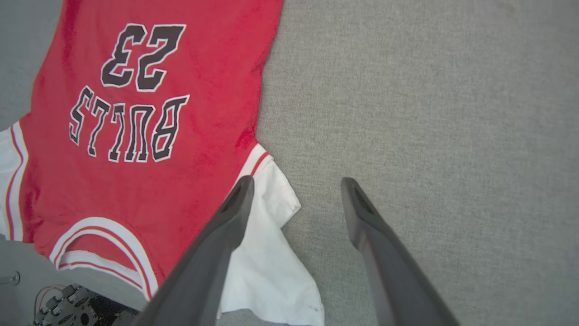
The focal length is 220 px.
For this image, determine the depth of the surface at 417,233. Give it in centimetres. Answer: 16.7
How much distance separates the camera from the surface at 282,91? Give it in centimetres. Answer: 20.2
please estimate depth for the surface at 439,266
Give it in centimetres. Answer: 16.2
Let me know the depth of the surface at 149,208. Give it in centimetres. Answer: 21.3
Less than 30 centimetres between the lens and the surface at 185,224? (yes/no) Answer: Yes
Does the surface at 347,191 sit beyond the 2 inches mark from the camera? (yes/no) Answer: Yes
